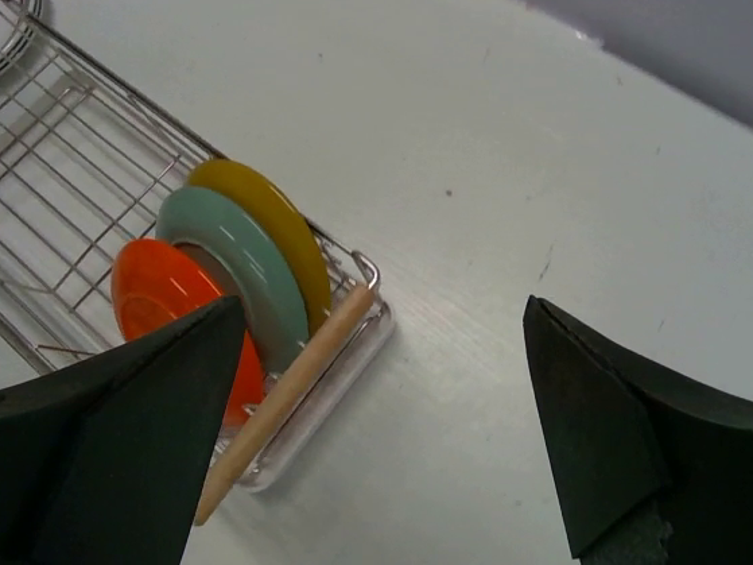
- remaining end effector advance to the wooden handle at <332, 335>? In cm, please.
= 6
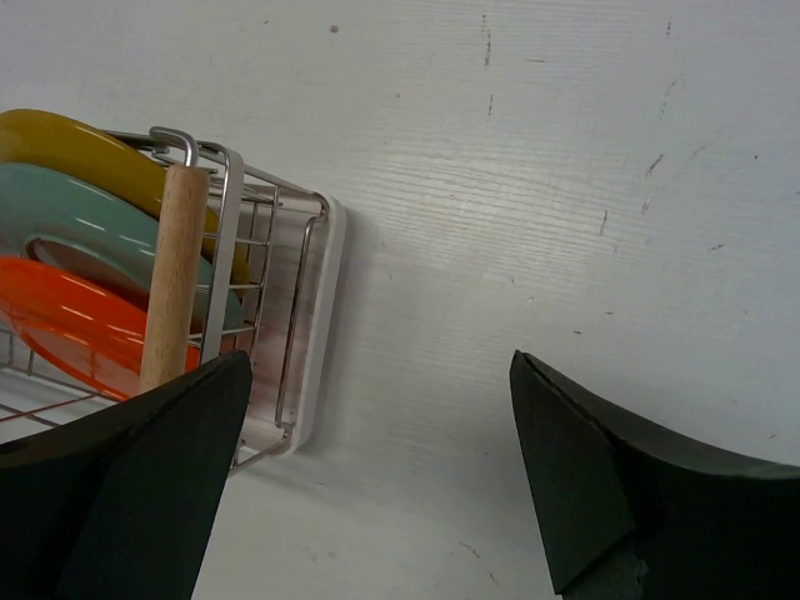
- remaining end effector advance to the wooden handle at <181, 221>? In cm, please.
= 5
